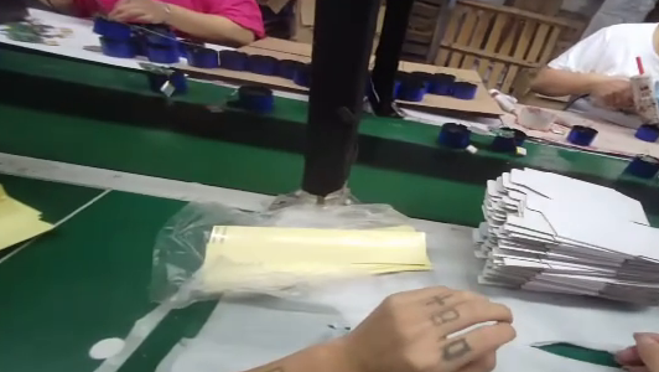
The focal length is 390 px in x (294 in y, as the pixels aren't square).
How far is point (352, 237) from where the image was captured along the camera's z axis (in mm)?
414

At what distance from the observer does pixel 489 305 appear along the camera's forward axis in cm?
23.5

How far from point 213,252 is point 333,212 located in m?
0.130

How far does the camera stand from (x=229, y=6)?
1.184 meters

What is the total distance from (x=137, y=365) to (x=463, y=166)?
0.683 meters

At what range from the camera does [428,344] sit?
214 millimetres

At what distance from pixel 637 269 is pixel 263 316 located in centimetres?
34.4

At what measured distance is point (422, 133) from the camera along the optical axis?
2.524ft

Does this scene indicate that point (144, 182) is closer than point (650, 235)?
No

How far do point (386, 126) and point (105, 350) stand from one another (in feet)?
2.004

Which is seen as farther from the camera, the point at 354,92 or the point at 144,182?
the point at 144,182

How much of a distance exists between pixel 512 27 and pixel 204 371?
3.334 metres

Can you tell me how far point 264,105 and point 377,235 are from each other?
0.472m

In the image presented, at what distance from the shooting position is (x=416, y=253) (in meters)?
0.411

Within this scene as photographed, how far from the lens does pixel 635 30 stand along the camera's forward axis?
2.898 feet

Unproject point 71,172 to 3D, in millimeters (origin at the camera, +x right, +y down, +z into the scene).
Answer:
(-292, -20, 552)

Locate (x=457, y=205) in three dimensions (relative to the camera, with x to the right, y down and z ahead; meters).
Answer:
(0.223, 0.044, 0.651)

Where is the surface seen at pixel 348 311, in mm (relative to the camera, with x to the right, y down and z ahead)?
(19, 149, 352)

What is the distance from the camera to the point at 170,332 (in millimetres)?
350

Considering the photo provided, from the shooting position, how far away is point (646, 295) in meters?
0.323
